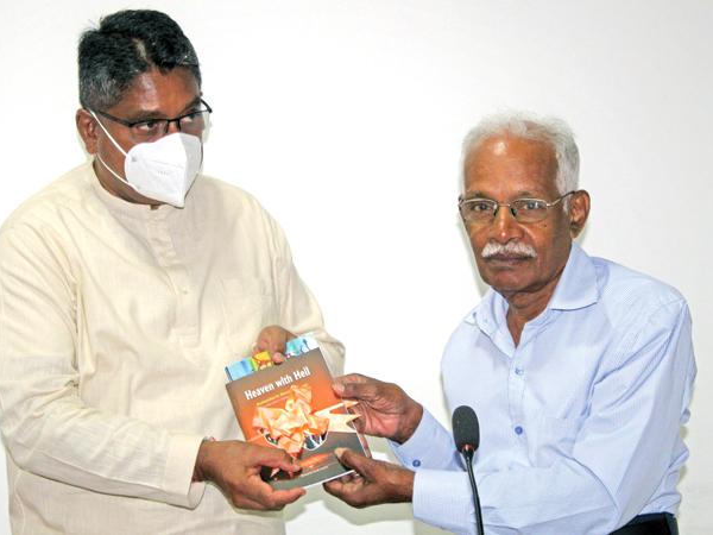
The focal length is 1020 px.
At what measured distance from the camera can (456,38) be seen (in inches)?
156

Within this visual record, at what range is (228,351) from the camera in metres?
2.76

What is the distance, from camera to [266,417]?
8.75 feet

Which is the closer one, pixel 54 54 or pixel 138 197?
pixel 138 197

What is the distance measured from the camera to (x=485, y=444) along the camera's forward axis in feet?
9.15

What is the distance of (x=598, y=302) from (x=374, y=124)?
1542 mm

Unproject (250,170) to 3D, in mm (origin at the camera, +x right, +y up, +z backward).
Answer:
(-406, 370, -3870)

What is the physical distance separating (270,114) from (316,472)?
169cm

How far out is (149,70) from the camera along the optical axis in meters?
2.62

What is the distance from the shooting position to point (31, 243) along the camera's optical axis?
8.57ft

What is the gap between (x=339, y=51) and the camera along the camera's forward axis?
3.88 meters

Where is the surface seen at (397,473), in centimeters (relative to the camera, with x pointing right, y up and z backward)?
(10, -53, -260)

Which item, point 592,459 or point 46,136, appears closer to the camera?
point 592,459

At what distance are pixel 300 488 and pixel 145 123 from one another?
40.5 inches

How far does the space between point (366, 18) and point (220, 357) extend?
171 centimetres

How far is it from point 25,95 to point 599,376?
234 cm

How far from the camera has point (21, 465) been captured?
2.62 metres

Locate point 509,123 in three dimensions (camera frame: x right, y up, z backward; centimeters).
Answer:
(39, 37, -263)

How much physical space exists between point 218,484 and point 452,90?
6.56 ft

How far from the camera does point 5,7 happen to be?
3.69 metres
